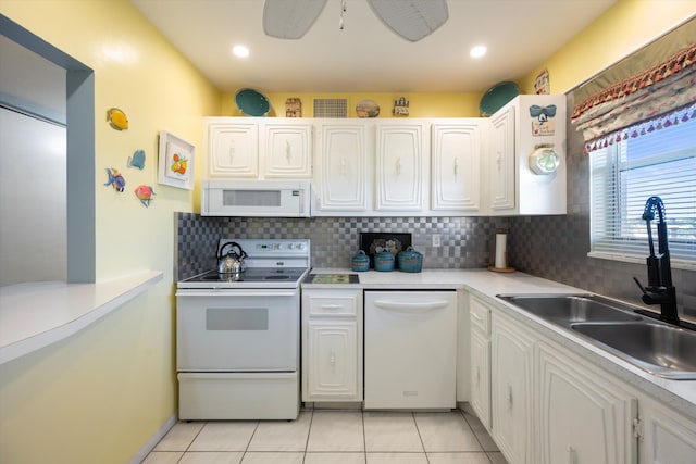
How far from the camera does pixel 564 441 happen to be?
3.49 ft

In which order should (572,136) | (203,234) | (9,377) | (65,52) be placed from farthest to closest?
(203,234) > (572,136) > (65,52) > (9,377)

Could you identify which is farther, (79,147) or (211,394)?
(211,394)

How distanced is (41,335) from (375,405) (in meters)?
1.83

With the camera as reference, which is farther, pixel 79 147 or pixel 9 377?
pixel 79 147

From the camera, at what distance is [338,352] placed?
6.53 ft

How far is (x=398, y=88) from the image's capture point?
2506 mm

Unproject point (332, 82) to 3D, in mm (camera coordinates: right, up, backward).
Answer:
(-131, 1250, -2404)

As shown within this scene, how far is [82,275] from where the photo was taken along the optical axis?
1344 mm

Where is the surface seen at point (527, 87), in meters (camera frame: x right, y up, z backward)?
(1.43, 1.15, -2.29)

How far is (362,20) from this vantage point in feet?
5.54

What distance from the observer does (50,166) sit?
254 centimetres

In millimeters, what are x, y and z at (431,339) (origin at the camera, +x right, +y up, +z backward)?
(569, -736, -1973)

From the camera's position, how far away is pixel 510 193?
1.98 metres

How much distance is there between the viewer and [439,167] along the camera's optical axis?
233cm

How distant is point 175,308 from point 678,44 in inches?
117

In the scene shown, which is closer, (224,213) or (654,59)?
(654,59)

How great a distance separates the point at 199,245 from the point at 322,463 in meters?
1.69

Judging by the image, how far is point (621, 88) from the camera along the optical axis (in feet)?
4.75

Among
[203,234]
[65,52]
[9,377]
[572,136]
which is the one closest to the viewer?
[9,377]

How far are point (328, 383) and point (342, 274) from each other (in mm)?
781

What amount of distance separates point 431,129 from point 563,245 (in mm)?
1258

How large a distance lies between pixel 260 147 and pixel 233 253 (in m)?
0.88
